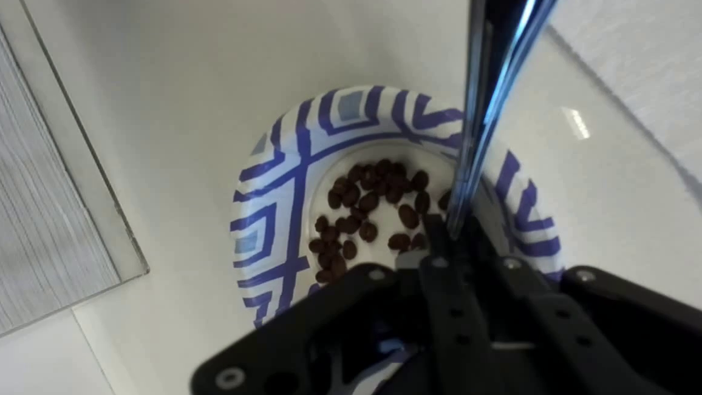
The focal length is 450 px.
nearer the camera? point 665,108 or point 346,81

Point 665,108

At what distance from the camera does point 648,68 appear? Give it in mm. No need to be exact. Spell it out.

One hundred fifty-three millimetres

distance camera point 586,169
Give it in mm. No need to be exact. Spell it out.

One hundred seventy-one millimetres

How much farther than point 585,345 is point 357,172 from the camera? Give it in mm. No need to be exact. Spell it out.

One hundred twenty-nine millimetres

